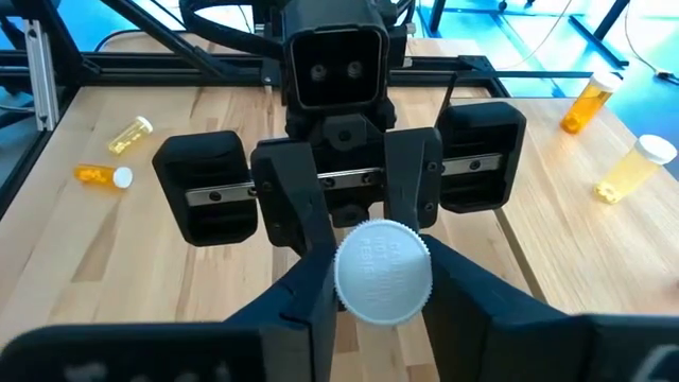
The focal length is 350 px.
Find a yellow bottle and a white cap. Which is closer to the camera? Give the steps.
Yellow bottle: at (651, 153), depth ~ 26.4 cm
White cap: at (383, 260), depth ~ 8.7 cm
Compare the depths: 8.7 < 26.4
Closer: white cap
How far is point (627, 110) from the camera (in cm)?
219.1
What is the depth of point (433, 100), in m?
0.631
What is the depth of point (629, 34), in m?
2.850
